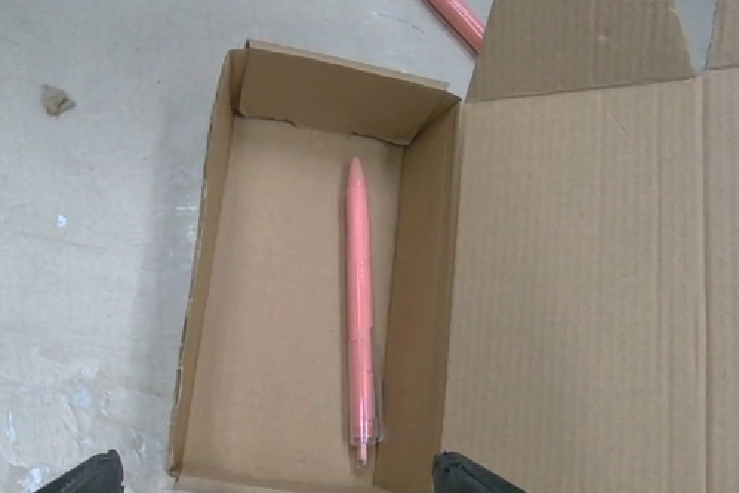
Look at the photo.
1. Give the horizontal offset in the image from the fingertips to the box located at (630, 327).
5.0 inches right
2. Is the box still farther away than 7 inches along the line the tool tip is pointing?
no
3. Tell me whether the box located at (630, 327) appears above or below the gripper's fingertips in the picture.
above
